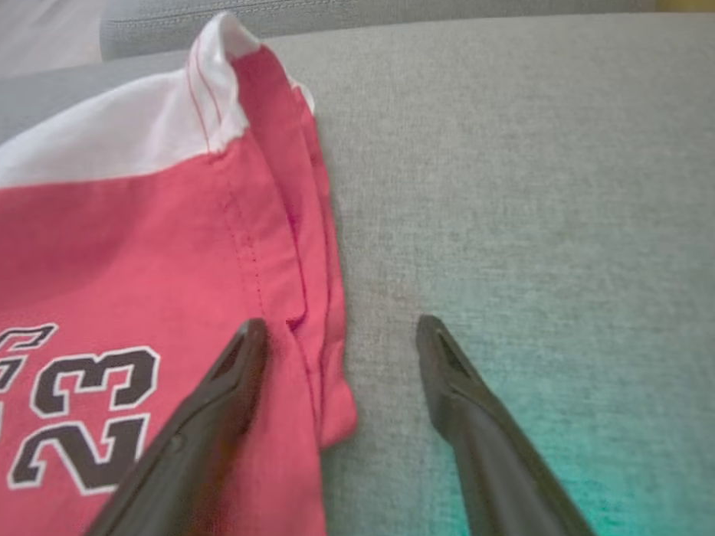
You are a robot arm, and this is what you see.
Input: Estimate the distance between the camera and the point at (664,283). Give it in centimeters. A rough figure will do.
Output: 10 cm
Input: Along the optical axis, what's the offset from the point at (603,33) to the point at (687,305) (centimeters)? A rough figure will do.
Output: -9 cm
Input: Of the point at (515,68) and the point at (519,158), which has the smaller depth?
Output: the point at (519,158)
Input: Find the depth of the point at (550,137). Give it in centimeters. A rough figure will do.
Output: 14 cm
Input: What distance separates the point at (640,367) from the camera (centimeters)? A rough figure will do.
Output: 9 cm
